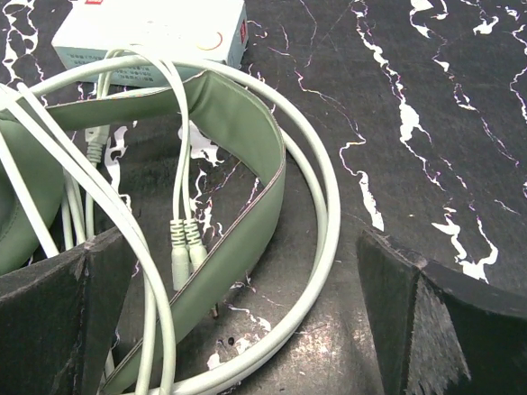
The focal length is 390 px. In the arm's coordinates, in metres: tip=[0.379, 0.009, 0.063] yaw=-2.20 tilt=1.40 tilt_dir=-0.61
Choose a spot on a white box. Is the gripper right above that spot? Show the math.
White box: at (191, 23)
Spot straight below the gripper: (252, 261)
Error right in the image ≈ -0.036 m
Error up in the image ≈ 0.148 m
Image right, in the arm's axes = (cos(yaw), sin(yaw)) = (cos(-2.20), sin(-2.20)) = (-0.589, -0.808)
Image up, in the arm's axes = (-sin(yaw), cos(yaw)) = (0.808, -0.589)
Move = error right × image right + error up × image up = -0.036 × (-0.589, -0.808) + 0.148 × (0.808, -0.589) = (0.141, -0.058) m
New position = tip + move = (0.379, 0.009) + (0.141, -0.058) = (0.520, -0.049) m
Length of the move = √(0.141² + (-0.058)²) = 0.152 m
Lined up (within 0.02 m)? 0.152 ≥ 0.02, so no
